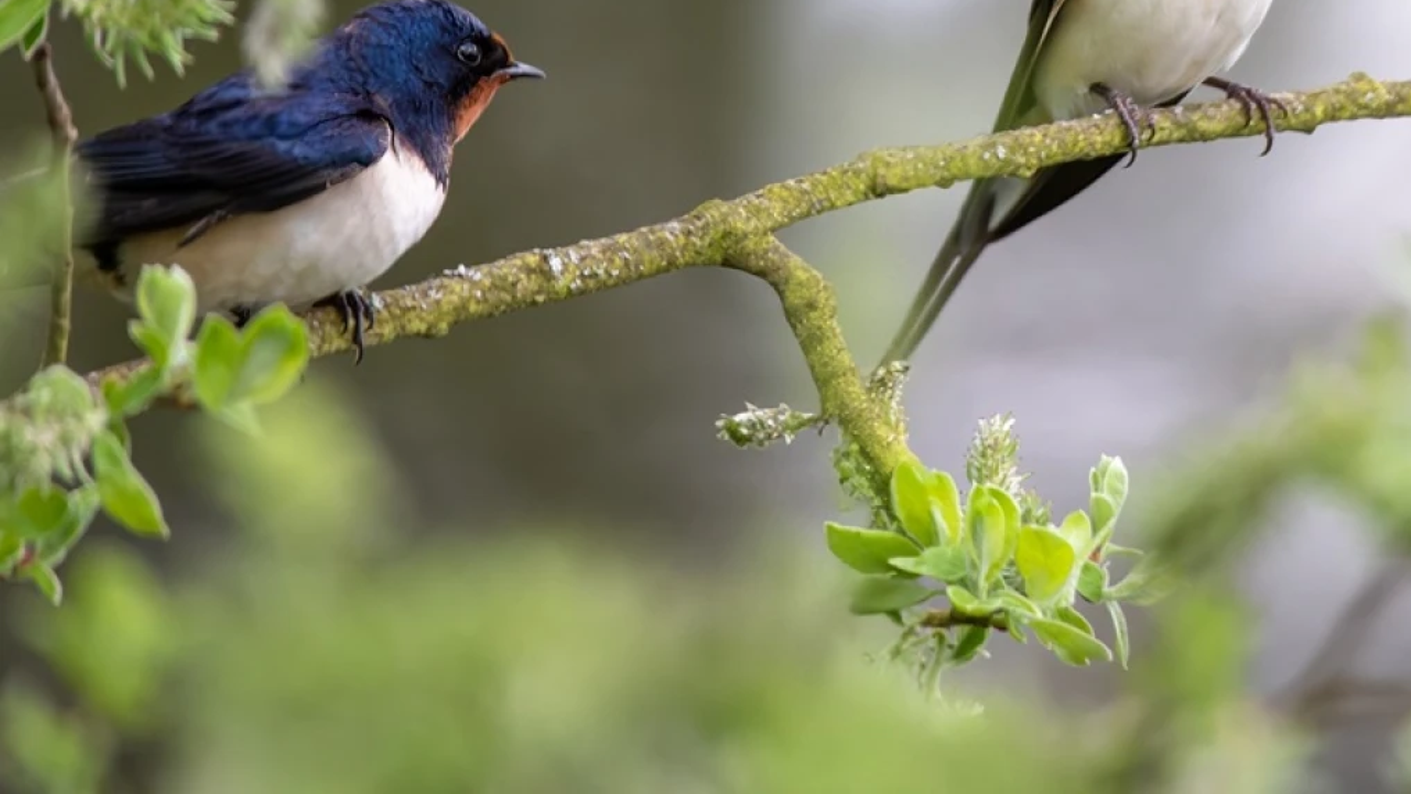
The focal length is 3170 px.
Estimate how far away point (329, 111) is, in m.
0.89
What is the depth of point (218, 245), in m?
0.87
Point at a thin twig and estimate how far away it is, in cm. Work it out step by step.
Pixel: (60, 199)
Edge pixels: (45, 35), (60, 362)
Span in the image = sqrt((60 - 45)**2 + (362 - 35)**2) = 327 px
Actual span ~ 6.5 cm
Depth = focal length * actual span / span in the image = 3170 * 6.5 / 327 = 63.0 cm
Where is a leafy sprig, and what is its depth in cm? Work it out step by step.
Pixel: (994, 567)
Edge pixels: (834, 554), (1141, 575)
Span in the image = sqrt((1141 - 834)**2 + (575 - 554)**2) = 308 px
Actual span ~ 6.0 cm
Depth = focal length * actual span / span in the image = 3170 * 6.0 / 308 = 61.8 cm
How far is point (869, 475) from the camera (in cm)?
66.0
